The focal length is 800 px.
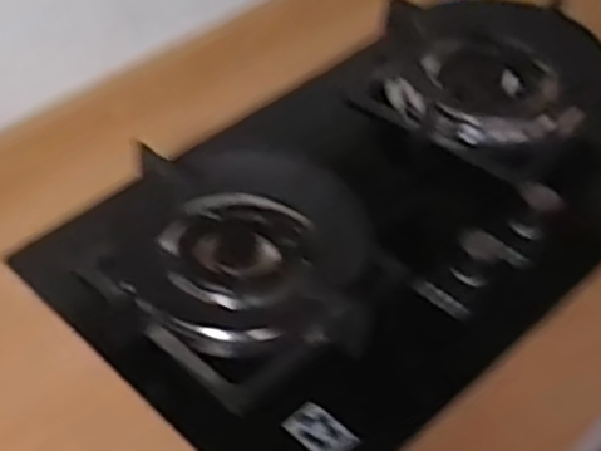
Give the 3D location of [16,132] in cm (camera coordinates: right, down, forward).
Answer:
(-29.4, -9.6, 81.1)

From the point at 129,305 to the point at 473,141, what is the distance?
47.0cm

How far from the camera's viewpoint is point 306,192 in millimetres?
828

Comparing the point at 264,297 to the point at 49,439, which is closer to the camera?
the point at 49,439

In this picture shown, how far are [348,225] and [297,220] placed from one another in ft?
0.161

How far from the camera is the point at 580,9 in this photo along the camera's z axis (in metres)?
2.103

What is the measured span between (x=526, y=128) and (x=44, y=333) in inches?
23.55

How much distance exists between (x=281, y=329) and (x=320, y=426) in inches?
3.79

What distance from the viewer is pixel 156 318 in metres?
0.707

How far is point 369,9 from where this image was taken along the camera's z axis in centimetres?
98.2

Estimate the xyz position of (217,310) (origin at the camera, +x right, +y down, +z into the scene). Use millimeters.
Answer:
(-75, 77, 717)

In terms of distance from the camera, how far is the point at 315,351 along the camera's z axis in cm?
71.0

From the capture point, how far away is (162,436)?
63.3cm

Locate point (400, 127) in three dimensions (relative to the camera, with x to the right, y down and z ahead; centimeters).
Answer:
(10.8, -10.7, 94.9)

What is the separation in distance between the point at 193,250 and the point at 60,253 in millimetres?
131

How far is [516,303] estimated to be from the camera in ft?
2.665

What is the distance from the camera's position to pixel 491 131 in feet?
3.226

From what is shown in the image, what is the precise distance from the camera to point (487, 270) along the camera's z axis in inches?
31.18

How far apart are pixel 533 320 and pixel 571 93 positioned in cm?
31.9
